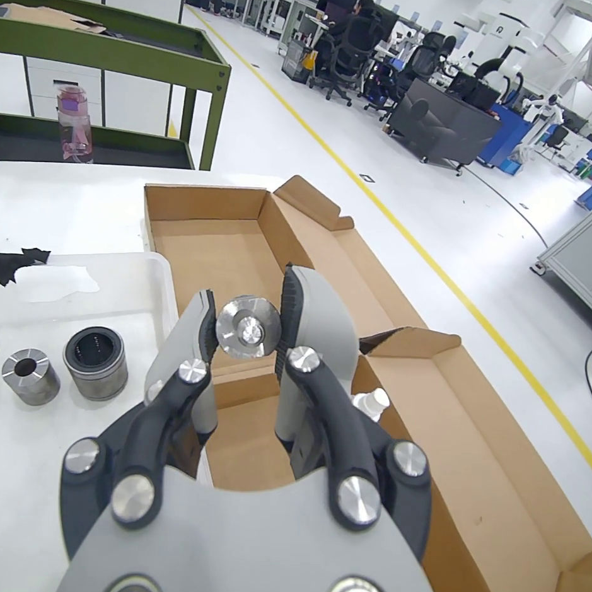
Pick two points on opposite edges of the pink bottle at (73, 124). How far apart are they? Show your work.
Real span ≈ 7.6 cm
Edge pixels: (59, 125), (90, 123)
Apparent span = sqrt((90 - 59)^2 + (125 - 123)^2) = 31 px
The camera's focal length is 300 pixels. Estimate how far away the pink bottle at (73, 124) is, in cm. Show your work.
Distance = focal length * real span / apparent span = 300 * 7.6 / 31 = 73.5 cm
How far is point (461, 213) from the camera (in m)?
2.689
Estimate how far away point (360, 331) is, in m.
0.394
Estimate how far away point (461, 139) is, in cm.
325.7
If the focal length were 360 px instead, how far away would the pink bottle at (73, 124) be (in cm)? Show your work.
Distance = focal length * real span / apparent span = 360 * 7.6 / 31 = 88.3 cm
